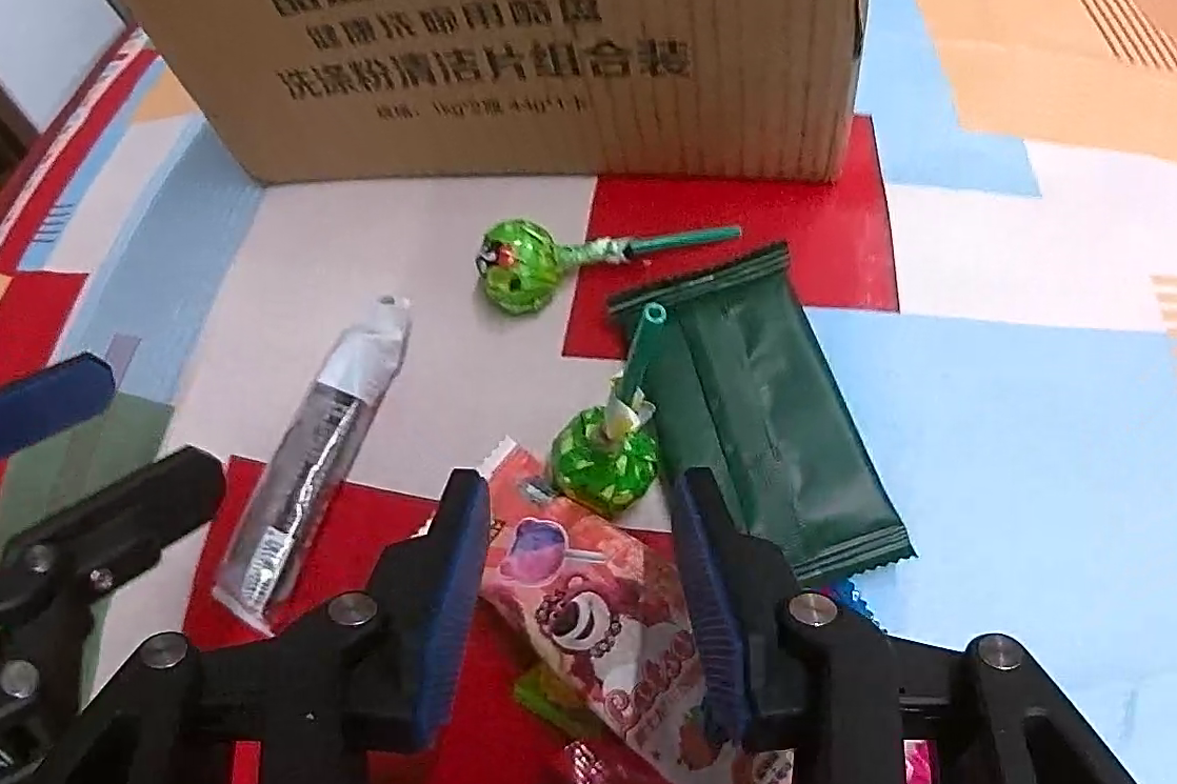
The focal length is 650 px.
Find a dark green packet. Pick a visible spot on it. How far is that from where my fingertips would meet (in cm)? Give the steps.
Where the fingertips would meet: at (586, 491), depth ≈ 12.9 cm
Dark green packet: at (742, 387), depth ≈ 15.8 cm
Forward = object depth - fingertip depth = 15.8 - 12.9 = 2.9 cm
Right of the fingertips ≈ 3.9 cm
Down from the fingertips ≈ -1.8 cm
Distance = √(forward² + right² + down²) = √(2.9² + 3.9² + (-1.8)²) = 5.2 cm
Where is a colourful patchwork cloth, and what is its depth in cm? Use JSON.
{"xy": [1094, 283], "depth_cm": 16.0}
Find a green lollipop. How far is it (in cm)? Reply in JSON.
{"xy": [520, 264], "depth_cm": 17.8}
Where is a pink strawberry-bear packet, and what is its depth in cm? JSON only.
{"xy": [597, 601], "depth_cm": 12.3}
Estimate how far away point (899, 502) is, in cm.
14.4
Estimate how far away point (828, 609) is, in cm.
7.4
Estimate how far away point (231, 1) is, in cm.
16.2
